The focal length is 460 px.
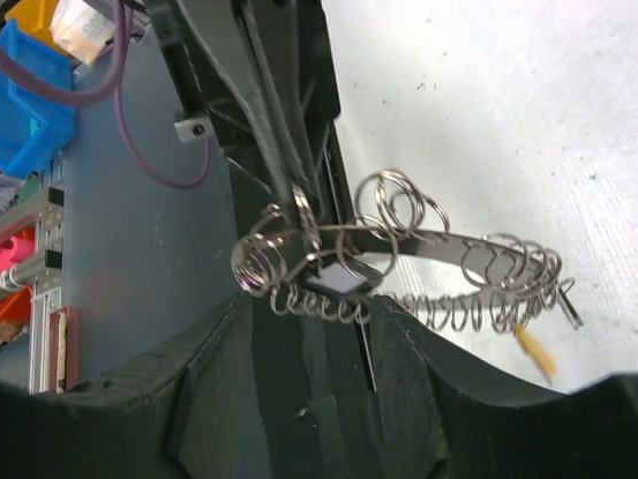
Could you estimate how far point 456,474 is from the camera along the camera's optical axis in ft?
0.199

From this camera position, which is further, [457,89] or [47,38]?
[47,38]

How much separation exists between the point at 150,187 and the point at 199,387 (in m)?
0.663

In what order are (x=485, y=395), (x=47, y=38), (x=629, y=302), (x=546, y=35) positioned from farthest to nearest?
1. (x=47, y=38)
2. (x=546, y=35)
3. (x=629, y=302)
4. (x=485, y=395)

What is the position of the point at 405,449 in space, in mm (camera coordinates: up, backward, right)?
(-43, -91, 18)

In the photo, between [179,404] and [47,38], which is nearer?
[179,404]

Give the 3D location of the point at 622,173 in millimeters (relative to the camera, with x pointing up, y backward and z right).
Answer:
(55, -378, 255)

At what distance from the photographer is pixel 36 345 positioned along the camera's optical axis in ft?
2.369

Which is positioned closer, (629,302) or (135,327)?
(629,302)

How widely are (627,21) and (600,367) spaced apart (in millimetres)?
307

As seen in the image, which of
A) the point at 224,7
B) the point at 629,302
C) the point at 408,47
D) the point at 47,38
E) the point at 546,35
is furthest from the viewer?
the point at 47,38

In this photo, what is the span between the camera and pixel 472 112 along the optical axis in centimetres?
46.0

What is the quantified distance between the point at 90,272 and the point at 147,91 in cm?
31.1

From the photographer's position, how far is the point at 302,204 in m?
0.155

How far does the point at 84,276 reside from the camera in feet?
2.376

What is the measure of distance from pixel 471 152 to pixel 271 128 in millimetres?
340

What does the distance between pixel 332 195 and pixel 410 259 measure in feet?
0.404

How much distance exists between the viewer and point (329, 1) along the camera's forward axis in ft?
1.974

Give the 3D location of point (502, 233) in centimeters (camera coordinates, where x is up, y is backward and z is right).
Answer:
(0.5, -41.4, 16.8)

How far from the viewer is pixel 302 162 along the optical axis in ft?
0.513

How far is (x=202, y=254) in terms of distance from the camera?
602mm

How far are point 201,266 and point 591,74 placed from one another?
48.1cm

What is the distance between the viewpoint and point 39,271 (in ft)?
2.463
